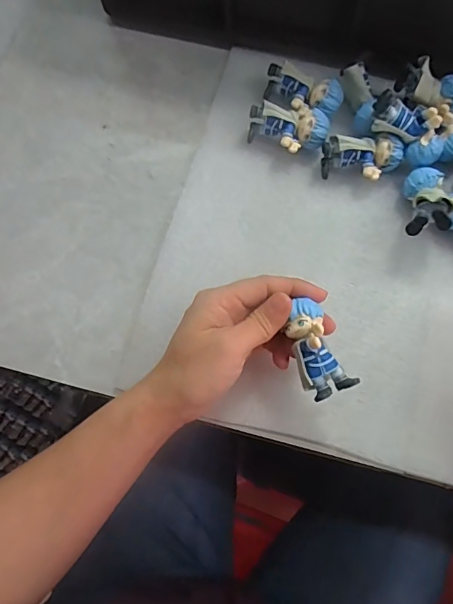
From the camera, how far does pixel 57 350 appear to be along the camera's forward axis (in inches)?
12.79

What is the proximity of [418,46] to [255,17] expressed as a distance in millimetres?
135

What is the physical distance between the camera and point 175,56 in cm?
40.2

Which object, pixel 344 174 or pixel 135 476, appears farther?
pixel 344 174

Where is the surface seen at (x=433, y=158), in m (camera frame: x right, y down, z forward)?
(0.156, -0.108, 0.335)

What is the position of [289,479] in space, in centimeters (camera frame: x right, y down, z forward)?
(10.1, 28.4, 71.2)

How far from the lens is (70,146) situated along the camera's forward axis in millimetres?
375

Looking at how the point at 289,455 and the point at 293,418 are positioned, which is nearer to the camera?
the point at 293,418

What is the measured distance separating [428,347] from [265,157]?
194 millimetres

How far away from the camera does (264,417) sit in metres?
0.303

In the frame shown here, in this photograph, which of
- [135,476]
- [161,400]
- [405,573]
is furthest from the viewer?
[405,573]

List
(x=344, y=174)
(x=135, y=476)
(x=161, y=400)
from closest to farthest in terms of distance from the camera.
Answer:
1. (x=161, y=400)
2. (x=135, y=476)
3. (x=344, y=174)

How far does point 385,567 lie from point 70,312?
1.343 ft

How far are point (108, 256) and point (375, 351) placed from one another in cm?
21.4

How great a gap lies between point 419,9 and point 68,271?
336 millimetres

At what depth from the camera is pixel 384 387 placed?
31.2cm

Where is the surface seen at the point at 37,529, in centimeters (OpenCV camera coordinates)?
(-11.0, 13.3, 25.9)

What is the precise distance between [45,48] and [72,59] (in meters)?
0.028

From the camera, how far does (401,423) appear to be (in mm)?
305

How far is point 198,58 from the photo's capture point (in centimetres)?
40.2

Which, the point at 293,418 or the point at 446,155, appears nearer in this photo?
the point at 293,418

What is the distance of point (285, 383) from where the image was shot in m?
0.308

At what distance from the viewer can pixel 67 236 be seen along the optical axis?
13.86 inches
